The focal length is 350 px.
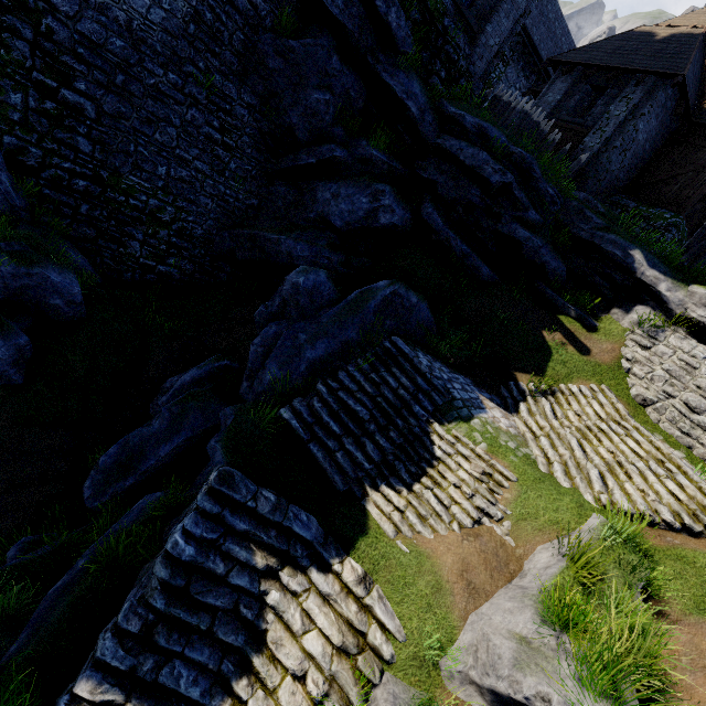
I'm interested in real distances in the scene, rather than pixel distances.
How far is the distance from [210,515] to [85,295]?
28.8 ft

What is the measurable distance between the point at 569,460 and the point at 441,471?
333cm

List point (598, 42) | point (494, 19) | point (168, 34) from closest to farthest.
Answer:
point (168, 34) → point (494, 19) → point (598, 42)

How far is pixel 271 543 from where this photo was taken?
5816mm

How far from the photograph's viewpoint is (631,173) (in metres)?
17.8

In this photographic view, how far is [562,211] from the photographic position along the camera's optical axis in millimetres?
13242

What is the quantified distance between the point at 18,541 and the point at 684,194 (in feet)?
89.1

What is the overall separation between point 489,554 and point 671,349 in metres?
9.91

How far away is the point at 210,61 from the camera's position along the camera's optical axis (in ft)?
34.8

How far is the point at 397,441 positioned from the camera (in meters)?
8.16

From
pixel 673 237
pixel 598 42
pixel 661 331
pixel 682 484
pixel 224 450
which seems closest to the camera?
pixel 224 450

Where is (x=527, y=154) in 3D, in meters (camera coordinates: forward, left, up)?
(11.99, -5.94, 6.73)

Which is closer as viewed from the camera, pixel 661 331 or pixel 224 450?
pixel 224 450

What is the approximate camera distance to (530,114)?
14383mm

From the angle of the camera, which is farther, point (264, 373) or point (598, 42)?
point (598, 42)

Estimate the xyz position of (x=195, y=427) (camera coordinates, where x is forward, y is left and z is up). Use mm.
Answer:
(9289, 4137, -1959)

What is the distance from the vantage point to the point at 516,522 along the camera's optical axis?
695 cm

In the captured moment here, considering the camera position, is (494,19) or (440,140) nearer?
(440,140)

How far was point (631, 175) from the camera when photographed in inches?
704

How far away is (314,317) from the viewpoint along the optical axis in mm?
9648

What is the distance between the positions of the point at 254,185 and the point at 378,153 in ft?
15.0

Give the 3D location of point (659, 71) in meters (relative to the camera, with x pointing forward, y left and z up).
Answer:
(14.98, -12.99, 11.96)

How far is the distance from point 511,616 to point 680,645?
108 inches
